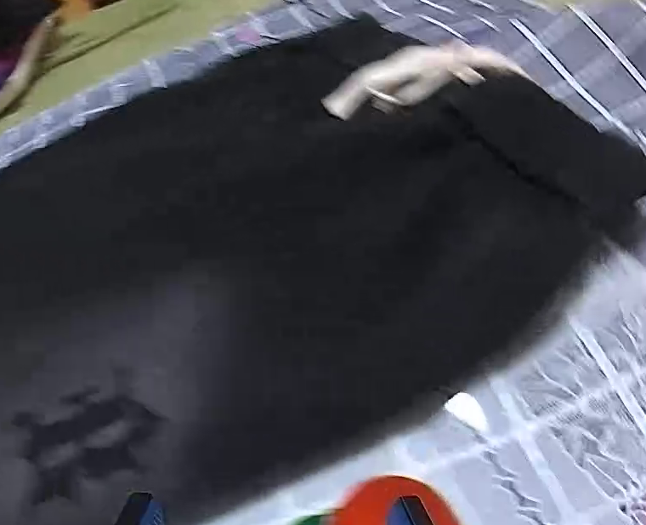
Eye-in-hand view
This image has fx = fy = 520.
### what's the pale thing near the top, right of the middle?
it looks like a bunched-up, light-coloured drawstring or cord tied at the waist of the dark garment.

### What distance separates the white drawstring near column 403, row 78 from the camera?
I'd estimate 29.3 centimetres.

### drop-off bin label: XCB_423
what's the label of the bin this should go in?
XCB_423

### Distance of the dark logo near column 85, row 436 from the lens?
About 17.5 centimetres from the camera.

### Give me the depth of the point near column 559, row 500.
About 14.0 centimetres from the camera.

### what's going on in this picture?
a black piece of clothing with a pale drawstring is spread out on a checked cloth, with bits of a gripper showing at the bottom edge.

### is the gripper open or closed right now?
open

